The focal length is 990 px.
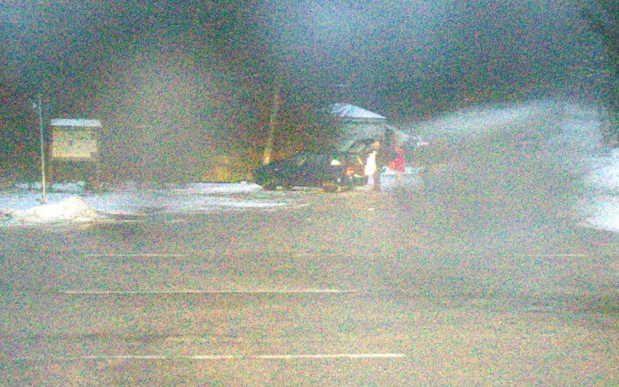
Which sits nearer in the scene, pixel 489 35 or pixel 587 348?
pixel 587 348

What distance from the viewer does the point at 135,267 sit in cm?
1287

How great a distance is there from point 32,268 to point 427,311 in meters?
5.93

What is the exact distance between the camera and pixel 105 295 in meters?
10.5

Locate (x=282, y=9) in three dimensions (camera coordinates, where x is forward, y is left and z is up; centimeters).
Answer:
(3875, 108, 685)

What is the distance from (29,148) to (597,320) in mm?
24150

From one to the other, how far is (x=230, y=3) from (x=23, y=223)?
19089 mm

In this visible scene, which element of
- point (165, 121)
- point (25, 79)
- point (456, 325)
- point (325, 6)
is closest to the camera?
point (456, 325)

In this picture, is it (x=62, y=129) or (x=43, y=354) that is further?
(x=62, y=129)

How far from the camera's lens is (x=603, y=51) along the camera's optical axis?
123 ft

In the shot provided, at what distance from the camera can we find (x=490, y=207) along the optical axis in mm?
26840

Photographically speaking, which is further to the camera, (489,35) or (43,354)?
(489,35)

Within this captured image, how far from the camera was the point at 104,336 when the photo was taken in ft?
27.5

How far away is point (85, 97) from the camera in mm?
33990

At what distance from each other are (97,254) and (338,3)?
28.6 metres

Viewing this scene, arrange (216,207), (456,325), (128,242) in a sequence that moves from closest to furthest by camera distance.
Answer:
(456,325) → (128,242) → (216,207)

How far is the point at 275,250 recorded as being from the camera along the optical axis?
49.5ft

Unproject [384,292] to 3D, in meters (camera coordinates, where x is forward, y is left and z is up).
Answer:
(10.46, -0.79, -0.99)

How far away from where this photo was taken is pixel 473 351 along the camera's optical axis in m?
7.54

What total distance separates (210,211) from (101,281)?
14228mm

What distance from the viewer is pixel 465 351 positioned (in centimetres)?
753

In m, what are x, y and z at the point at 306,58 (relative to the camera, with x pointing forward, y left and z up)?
(41.41, 0.13, 5.37)

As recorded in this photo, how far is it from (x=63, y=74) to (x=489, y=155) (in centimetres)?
4659
